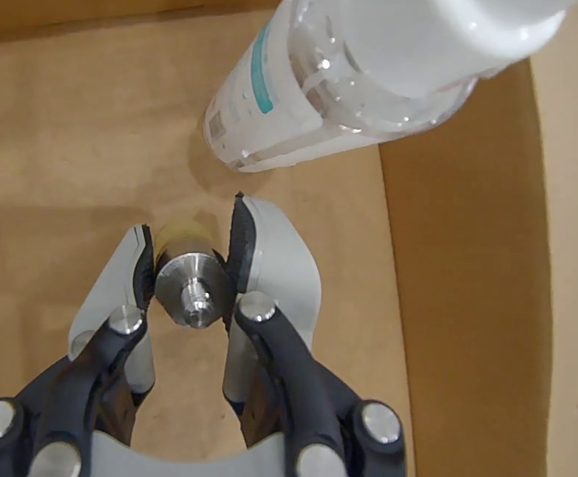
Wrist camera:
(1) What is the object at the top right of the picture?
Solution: A clear plastic bottle
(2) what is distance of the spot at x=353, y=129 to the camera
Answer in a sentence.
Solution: The distance from the camera to the spot at x=353, y=129 comes out to 7.4cm.
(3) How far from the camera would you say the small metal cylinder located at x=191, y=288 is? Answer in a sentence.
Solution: The image puts the small metal cylinder located at x=191, y=288 at a depth of 10.1cm.
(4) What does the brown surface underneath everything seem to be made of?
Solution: Cardboard
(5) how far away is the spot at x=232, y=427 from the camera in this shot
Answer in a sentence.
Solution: The z-distance from the camera to the spot at x=232, y=427 is 16.6cm.
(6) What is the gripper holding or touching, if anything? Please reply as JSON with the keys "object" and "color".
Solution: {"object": "metal cylinder with a narrower tip", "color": "silver"}
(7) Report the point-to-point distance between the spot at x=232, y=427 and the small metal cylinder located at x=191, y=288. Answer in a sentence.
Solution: Taking depth into account, the spot at x=232, y=427 and the small metal cylinder located at x=191, y=288 are 9.9cm apart.
